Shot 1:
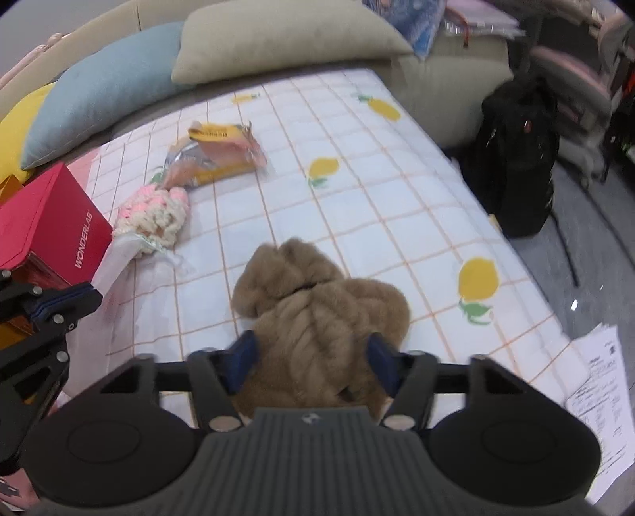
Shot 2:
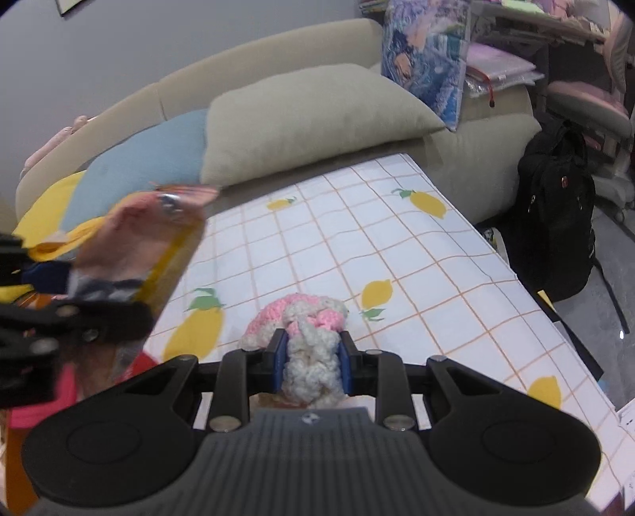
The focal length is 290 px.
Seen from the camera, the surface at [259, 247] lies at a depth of 39 centimeters.
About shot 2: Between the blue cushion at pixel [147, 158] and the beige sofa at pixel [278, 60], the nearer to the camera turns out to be the blue cushion.
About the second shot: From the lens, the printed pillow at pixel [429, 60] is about 50 centimeters away.
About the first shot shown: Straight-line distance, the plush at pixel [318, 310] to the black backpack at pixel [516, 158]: 68 centimeters.
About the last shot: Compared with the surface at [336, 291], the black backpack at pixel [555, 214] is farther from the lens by 18 centimeters.
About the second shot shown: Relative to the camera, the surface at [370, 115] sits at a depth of 46 centimeters.
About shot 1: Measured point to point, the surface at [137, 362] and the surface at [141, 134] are 46 centimeters apart.
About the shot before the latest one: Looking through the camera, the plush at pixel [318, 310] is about 14 centimeters away.
